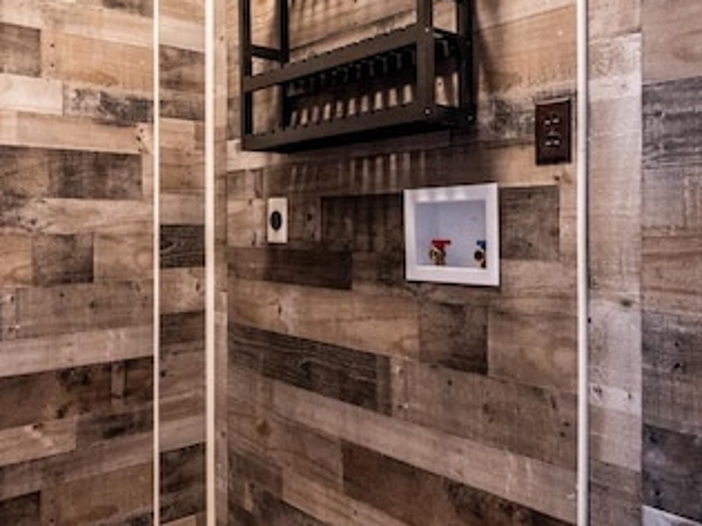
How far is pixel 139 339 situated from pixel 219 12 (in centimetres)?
104

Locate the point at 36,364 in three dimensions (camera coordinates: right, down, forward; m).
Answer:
(-0.86, 0.27, 1.73)

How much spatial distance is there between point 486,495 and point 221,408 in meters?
0.96

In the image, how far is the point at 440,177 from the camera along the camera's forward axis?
1.45m

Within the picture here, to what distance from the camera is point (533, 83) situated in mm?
1284

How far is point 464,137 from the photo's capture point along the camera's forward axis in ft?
4.60

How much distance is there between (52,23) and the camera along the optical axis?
170 centimetres

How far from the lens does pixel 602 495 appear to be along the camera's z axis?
1247 millimetres

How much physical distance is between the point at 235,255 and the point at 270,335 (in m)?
0.28

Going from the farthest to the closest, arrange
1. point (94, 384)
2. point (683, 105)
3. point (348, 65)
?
point (94, 384) → point (348, 65) → point (683, 105)

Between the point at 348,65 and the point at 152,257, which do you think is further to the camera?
the point at 152,257

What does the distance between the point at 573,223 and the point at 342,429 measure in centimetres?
81

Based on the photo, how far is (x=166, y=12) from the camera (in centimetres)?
193

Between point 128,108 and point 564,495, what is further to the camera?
point 128,108

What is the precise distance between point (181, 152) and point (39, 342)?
69 centimetres

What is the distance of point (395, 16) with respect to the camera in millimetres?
1522

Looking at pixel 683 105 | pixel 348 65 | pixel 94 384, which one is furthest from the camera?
pixel 94 384

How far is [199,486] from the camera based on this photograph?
2.10m

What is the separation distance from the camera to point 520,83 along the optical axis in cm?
130

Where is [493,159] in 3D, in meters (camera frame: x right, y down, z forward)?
(0.28, -0.21, 1.35)

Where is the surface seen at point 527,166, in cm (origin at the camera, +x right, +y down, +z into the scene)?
(33, -19, 130)

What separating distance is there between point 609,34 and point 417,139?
17.7 inches
